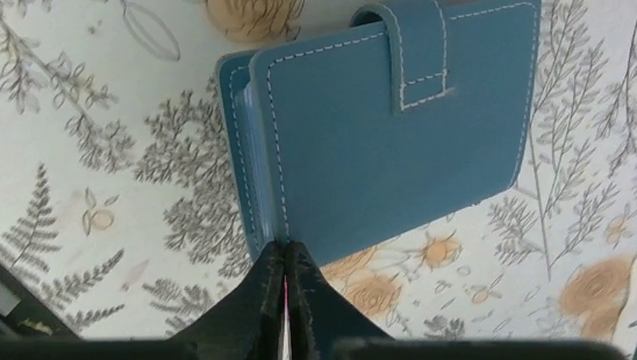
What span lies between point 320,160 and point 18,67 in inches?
3.50

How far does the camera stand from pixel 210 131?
16.4 cm

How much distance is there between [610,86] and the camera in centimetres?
20.8

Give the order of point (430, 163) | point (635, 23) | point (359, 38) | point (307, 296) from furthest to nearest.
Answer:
point (635, 23) > point (430, 163) > point (359, 38) > point (307, 296)

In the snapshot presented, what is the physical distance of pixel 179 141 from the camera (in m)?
0.16

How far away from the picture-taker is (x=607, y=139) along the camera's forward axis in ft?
0.74

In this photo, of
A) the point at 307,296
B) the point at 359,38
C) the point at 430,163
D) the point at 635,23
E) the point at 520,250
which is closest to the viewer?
the point at 307,296

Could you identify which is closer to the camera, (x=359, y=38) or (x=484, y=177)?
(x=359, y=38)

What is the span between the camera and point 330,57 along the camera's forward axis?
135mm

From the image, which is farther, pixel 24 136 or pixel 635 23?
pixel 635 23

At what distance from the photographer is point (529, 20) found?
16.3 cm

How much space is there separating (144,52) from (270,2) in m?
0.04

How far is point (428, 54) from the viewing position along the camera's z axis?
146mm

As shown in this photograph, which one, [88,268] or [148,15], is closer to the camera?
[148,15]

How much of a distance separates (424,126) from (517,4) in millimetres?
46

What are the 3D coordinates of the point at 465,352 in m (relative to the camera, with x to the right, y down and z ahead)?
(0.010, 0.012, 0.034)

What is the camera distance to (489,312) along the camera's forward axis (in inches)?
10.69

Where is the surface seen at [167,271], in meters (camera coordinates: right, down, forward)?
(-0.058, 0.035, 0.190)

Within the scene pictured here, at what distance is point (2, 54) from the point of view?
0.13 m

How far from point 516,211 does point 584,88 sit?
0.06 metres

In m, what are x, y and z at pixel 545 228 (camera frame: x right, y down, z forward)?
(0.108, 0.023, 0.246)

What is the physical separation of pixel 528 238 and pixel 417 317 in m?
0.07

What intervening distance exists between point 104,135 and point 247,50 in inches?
2.05
